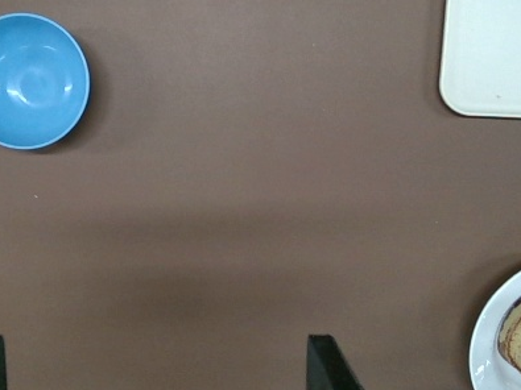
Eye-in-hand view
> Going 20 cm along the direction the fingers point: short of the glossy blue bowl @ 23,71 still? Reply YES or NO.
YES
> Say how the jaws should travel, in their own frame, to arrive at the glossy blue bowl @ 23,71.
Left: 0.169 m, up: 0.116 m and forward: 0.394 m
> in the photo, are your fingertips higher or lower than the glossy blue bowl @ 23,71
Lower
